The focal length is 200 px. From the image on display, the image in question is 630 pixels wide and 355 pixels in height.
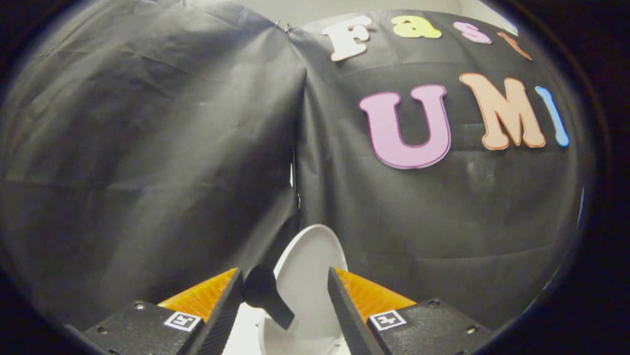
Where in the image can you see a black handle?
(267, 295)

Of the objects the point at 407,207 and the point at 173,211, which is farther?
the point at 407,207

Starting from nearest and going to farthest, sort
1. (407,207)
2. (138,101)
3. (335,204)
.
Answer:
(138,101) → (407,207) → (335,204)

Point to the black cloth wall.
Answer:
(152, 138)

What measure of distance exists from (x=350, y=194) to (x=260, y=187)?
1.010 ft

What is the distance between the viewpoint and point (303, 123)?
72.6 cm

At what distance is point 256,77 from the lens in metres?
0.64

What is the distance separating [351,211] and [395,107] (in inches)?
18.10

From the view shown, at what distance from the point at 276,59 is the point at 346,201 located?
804 millimetres

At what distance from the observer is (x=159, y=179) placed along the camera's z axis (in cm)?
31.8

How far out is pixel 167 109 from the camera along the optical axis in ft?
1.20

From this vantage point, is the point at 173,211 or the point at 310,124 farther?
the point at 310,124

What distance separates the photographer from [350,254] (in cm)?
60.7

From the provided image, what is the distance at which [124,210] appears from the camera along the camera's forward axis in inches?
9.64

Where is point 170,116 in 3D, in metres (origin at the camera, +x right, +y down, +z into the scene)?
(-0.346, -0.173, 0.369)

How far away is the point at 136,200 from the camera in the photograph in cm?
26.8

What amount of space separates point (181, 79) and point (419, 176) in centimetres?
79.2

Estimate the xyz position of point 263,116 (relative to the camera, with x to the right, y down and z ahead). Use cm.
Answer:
(-15.7, -21.6, 57.9)

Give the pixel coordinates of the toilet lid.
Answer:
(307, 275)

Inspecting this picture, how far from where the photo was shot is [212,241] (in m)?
0.37
